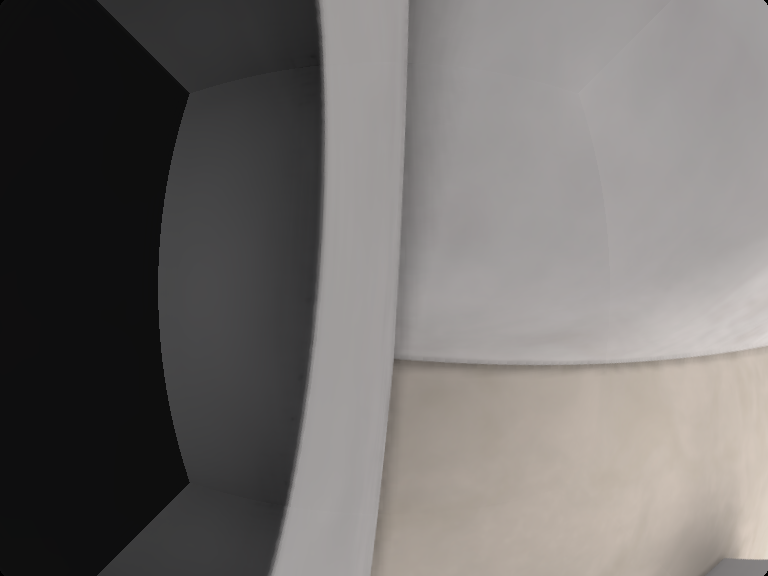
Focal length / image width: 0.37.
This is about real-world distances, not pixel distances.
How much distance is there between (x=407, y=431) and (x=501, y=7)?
2.596ft

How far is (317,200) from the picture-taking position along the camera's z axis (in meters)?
0.17

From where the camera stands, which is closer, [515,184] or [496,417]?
[515,184]

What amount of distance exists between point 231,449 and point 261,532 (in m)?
0.06

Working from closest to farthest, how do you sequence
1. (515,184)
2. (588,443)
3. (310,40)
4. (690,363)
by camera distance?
(310,40) → (515,184) → (588,443) → (690,363)

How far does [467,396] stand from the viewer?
2.361 feet

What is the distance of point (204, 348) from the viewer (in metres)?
0.07

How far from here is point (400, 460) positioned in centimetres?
64.1

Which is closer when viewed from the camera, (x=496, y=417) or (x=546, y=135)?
(x=546, y=135)

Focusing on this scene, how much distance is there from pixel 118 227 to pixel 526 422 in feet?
2.84

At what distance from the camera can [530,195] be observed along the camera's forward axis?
0.811 ft

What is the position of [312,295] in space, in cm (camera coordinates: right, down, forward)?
(-4.5, 0.5, 17.9)

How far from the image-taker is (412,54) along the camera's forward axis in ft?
0.49

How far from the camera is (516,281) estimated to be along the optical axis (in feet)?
1.25

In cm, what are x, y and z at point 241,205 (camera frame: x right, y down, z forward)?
(-4.8, -2.8, 8.7)

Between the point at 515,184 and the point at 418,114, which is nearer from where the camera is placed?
the point at 418,114

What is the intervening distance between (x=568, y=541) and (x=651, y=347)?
24.81 inches

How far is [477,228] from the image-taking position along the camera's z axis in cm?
30.1

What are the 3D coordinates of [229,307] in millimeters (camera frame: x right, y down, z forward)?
(-51, 6, 86)

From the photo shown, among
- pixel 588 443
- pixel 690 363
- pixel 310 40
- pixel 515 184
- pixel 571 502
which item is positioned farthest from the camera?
pixel 690 363

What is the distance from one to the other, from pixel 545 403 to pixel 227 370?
85.6 centimetres

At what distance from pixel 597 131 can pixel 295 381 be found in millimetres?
295

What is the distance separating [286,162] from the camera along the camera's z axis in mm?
117
